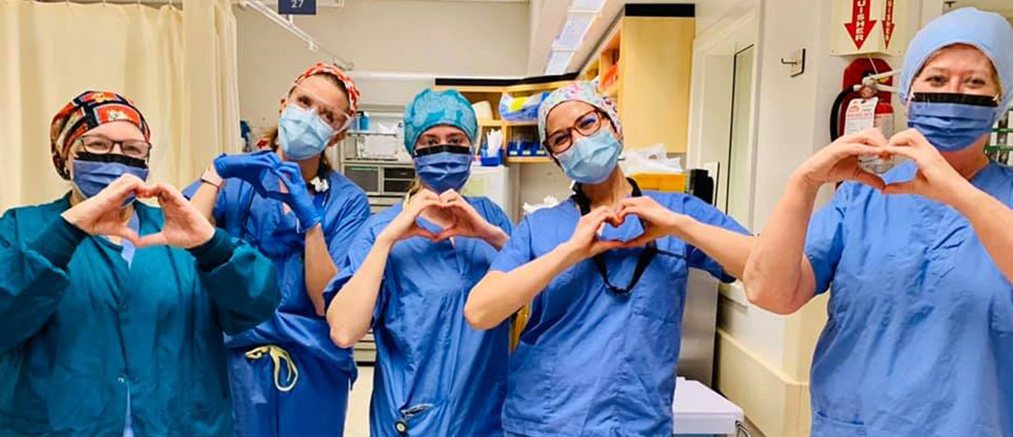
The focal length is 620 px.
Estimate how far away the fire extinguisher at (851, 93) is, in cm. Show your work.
Edge pixels: (885, 59), (830, 139)
Real span ≈ 26.1 cm
Apparent span = √((885 − 830)² + (139 − 59)²) = 97 px
Distance = focal length × real span / apparent span = 620 × 26.1 / 97 = 166.8 cm
